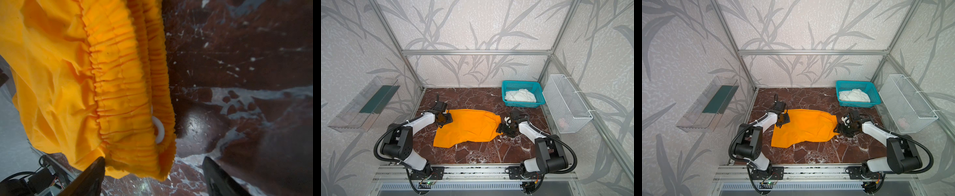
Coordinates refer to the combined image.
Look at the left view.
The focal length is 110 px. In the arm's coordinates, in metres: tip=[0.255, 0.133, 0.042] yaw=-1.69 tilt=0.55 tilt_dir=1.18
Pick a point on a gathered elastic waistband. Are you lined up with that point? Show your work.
Gathered elastic waistband: pixel (121, 85)
Where the gripper would land: (151, 161)
Error right in the image ~ -0.019 m
Error up in the image ~ 0.061 m
Image right, in the arm's axes = (cos(yaw), sin(yaw)) = (cos(-1.69), sin(-1.69)) = (-0.119, -0.993)
Image up, in the arm's axes = (-sin(yaw), cos(yaw)) = (0.993, -0.119)
Move = error right * image right + error up * image up = -0.019 * (-0.119, -0.993) + 0.061 * (0.993, -0.119) = (0.063, 0.012) m
New position = tip + move = (0.255, 0.133) + (0.063, 0.012) = (0.318, 0.145) m
Distance to move = sqrt(0.063**2 + 0.012**2) = 0.064 m
Lined up (within 0.02 m)? 0.064 >= 0.02, so no
